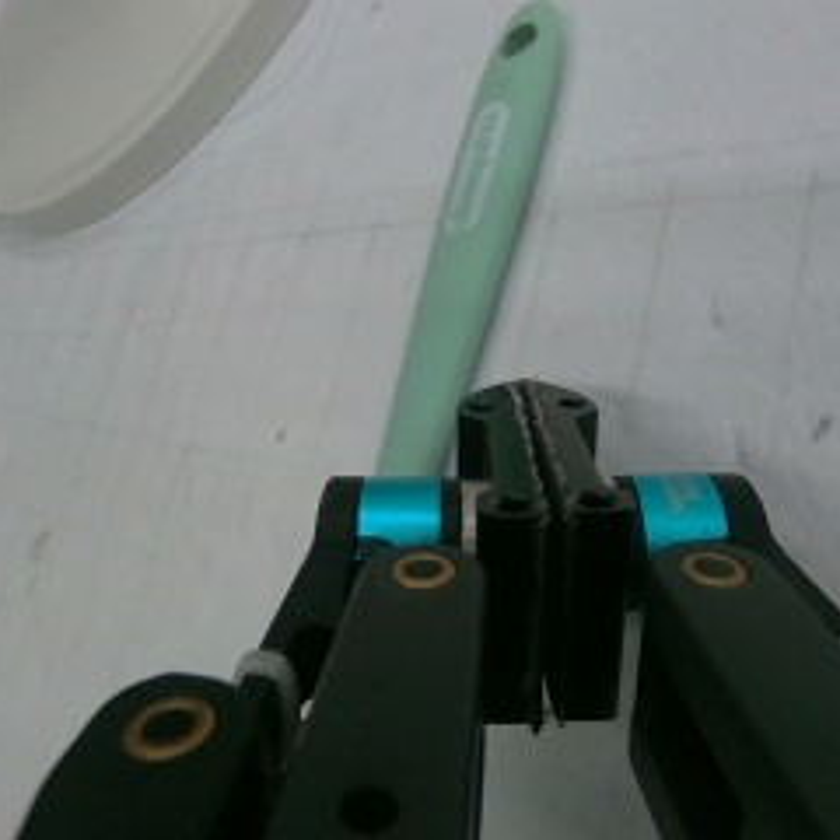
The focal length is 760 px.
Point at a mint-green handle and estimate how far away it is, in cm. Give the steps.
Pixel: (505, 131)
Edge pixels: (439, 231), (510, 252)
Apparent span = sqrt((510 - 439)**2 + (252 - 231)**2) = 74 px
Real span ~ 1.3 cm
Depth = focal length * real span / apparent span = 760 * 1.3 / 74 = 13.4 cm
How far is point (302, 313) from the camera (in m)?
0.151
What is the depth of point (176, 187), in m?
0.196
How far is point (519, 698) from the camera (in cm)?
7.5
